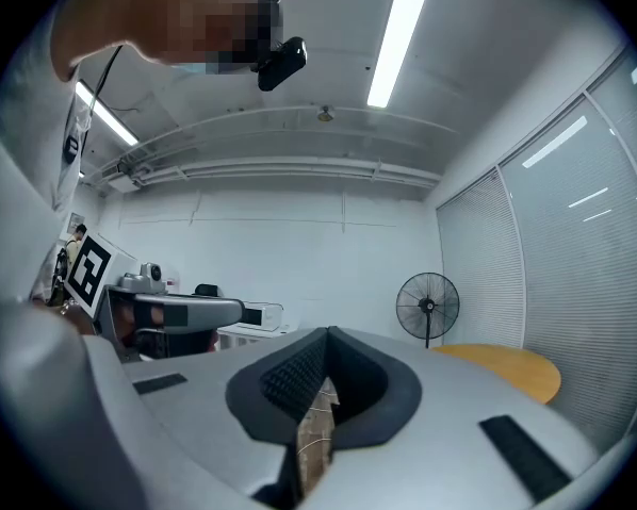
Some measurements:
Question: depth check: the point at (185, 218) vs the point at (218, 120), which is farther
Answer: the point at (185, 218)

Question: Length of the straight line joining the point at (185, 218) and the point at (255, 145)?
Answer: 1.84 m

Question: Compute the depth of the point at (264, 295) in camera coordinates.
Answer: 2.23 m

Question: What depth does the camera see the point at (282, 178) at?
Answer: 2.56 m

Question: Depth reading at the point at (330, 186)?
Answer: 2.52 m

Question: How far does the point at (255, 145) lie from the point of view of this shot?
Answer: 2.46 m

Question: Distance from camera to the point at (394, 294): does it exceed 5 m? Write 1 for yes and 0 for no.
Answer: 0

